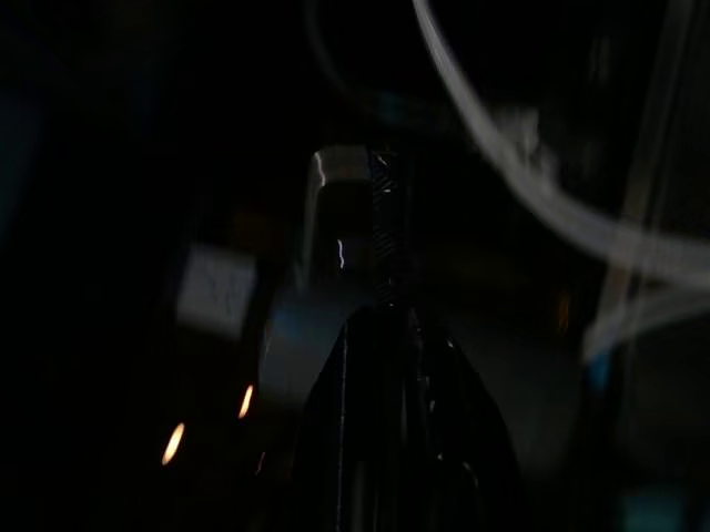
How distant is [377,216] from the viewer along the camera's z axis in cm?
10.3

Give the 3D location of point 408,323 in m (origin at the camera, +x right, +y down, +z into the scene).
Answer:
(0.010, 0.012, 0.090)

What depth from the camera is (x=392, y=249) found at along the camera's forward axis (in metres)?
0.101

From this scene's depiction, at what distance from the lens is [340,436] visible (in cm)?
7.0

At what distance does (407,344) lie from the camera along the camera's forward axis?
8.4cm

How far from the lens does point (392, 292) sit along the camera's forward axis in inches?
3.88

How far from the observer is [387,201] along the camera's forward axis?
3.97 inches

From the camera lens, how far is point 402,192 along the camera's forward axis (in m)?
0.101

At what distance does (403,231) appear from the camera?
3.98 inches

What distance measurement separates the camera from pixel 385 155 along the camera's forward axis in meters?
0.102
